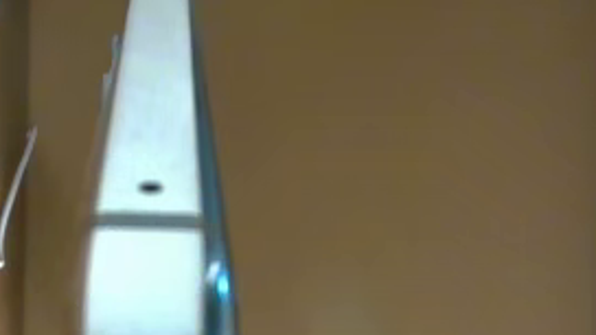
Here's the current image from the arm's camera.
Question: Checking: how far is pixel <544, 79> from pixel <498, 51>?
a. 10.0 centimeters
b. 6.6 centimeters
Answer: b

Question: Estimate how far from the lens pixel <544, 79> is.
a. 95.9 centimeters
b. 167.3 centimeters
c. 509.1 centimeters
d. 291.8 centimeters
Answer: a

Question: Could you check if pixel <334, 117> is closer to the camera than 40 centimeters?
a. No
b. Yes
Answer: a

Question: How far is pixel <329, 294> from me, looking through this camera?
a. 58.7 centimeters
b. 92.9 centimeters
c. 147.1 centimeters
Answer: b

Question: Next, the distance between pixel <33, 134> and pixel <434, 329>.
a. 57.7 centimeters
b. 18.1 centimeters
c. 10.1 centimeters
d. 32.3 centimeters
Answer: a

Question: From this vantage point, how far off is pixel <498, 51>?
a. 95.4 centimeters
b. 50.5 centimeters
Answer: a

